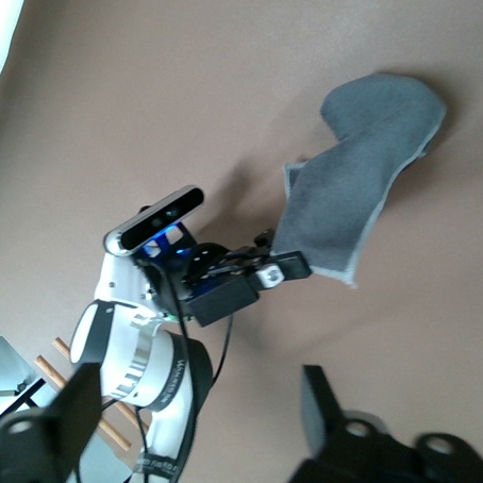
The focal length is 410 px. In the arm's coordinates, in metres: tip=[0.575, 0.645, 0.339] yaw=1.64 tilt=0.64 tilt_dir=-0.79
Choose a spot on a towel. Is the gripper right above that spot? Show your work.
Towel: pixel (364, 173)
Going straight down, the gripper lands at: (352, 179)
Offset right in the image ≈ 0.008 m
Offset up in the image ≈ 0.003 m
Image right, in the arm's axes = (cos(yaw), sin(yaw)) = (cos(1.64), sin(1.64)) = (-0.069, 0.998)
Image up, in the arm's axes = (-sin(yaw), cos(yaw)) = (-0.998, -0.069)
Move = offset right * image right + offset up * image up = 0.008 * (-0.069, 0.998) + 0.003 * (-0.998, -0.069) = (-0.004, 0.008) m
New position = tip + move = (0.575, 0.645) + (-0.004, 0.008) = (0.571, 0.653) m
Length of the move = sqrt((-0.004)^2 + 0.008^2) = 0.009 m
Lined up (within 0.02 m)? 0.009 < 0.02, so yes
